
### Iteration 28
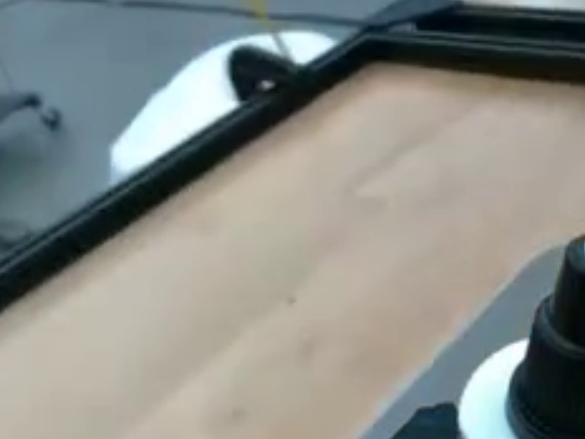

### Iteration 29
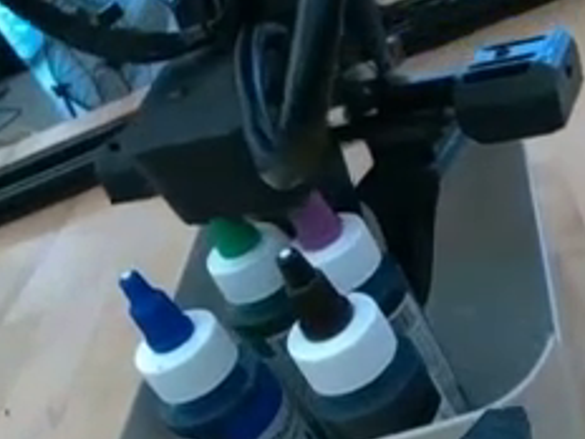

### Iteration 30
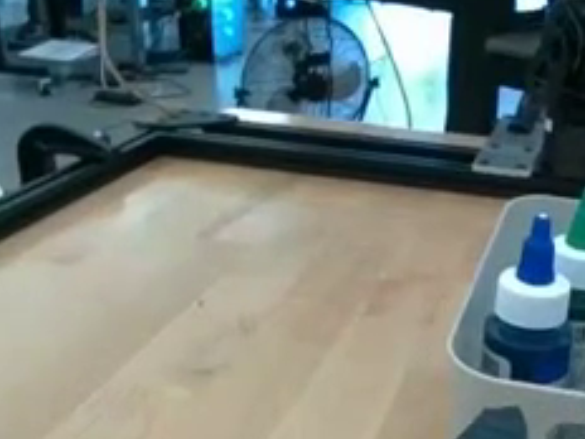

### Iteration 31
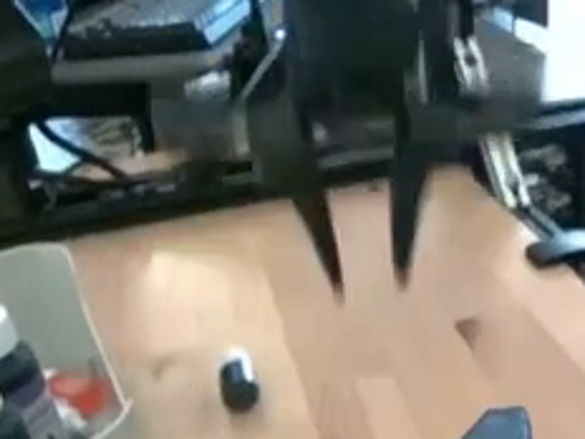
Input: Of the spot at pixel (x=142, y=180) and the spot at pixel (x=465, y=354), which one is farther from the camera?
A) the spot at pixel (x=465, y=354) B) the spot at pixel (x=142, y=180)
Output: B
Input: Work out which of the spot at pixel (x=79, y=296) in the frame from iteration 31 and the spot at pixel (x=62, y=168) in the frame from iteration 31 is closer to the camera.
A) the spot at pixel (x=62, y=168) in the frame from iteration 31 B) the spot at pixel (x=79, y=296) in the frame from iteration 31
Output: B
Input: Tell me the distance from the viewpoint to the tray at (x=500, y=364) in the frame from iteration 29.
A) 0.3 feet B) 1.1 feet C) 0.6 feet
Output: B
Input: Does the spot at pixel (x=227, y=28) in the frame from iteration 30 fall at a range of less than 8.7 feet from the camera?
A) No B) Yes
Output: A
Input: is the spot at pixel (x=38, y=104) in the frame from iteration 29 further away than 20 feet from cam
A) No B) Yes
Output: A
